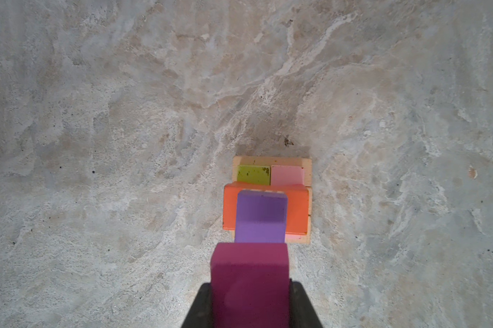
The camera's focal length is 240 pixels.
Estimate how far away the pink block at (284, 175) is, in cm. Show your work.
Physical size ≈ 2.9 cm
Endpoints: (271, 175), (304, 175)
Size in the image = 304 - 271 = 33 px
Distance from the camera = focal length × physical size / size in the image = 240 × 2.9 / 33 = 21.1 cm
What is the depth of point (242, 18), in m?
0.242
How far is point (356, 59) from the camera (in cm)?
23.4
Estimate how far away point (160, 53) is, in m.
0.250
